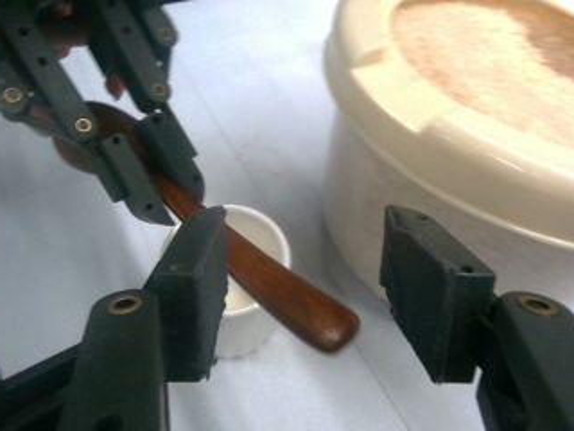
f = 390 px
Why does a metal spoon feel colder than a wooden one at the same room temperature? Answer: Metal conducts heat away from your hand faster than wood does.
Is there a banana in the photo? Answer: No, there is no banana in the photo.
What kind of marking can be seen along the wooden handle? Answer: Faint wood grain
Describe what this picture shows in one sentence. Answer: Dark robot grippers are near a brown wooden utensil held over a small white cup, with a large cream-rimmed container beside it on a pale surface.
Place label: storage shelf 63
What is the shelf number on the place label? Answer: Shelf 63
what is distance of the small white cup near 239,329 to the camera
Use meters. Reply in plain English. Answer: The small white cup near 239,329 sits about 0.188 metres away.
